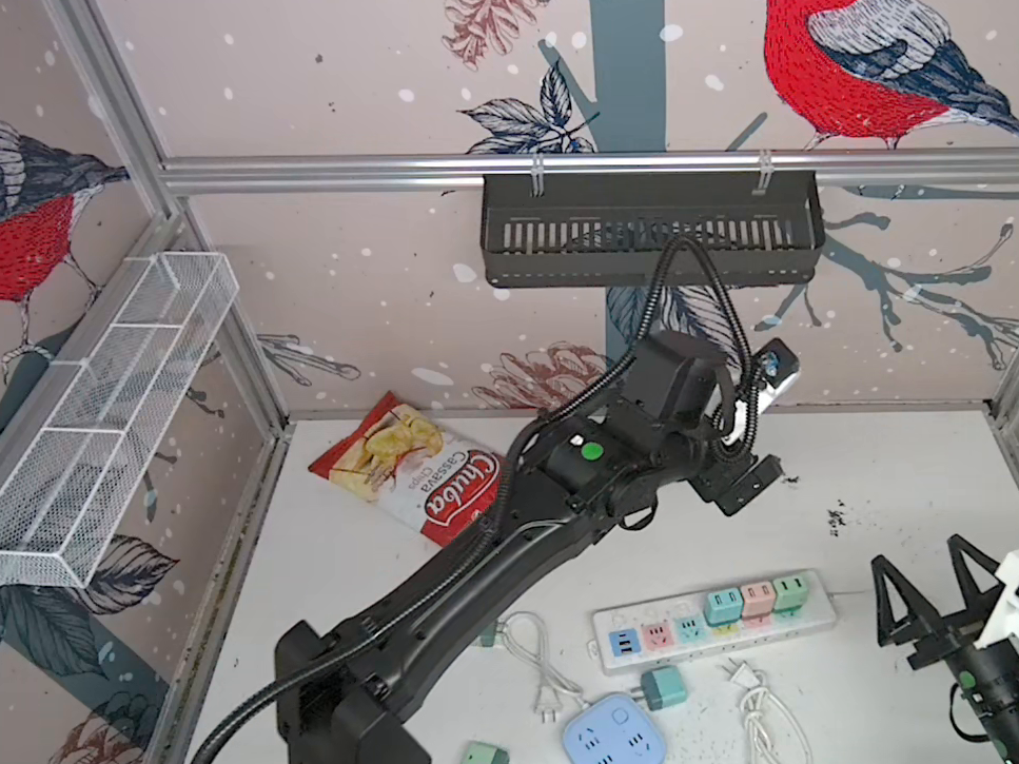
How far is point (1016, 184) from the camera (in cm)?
99.0
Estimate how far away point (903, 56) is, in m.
0.877
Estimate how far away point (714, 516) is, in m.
0.703
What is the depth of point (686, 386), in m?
0.568
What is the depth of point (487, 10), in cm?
84.1
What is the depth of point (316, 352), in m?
1.191
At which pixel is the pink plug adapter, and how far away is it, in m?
(759, 598), 0.936 m
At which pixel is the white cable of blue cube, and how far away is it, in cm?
(542, 667), 94.8 cm
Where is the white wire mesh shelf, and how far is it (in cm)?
(52, 527), 70.6 cm
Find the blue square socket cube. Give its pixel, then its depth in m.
(615, 746), 0.863 m
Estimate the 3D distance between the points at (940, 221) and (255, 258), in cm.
94.3
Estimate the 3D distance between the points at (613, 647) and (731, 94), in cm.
67.7
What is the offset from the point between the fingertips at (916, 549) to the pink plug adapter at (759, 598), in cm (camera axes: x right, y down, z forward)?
-10.6, 7.9, 20.9
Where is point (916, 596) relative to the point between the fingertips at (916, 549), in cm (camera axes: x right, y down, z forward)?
-2.8, 3.4, -6.9
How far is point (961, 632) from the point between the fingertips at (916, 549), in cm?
10.4
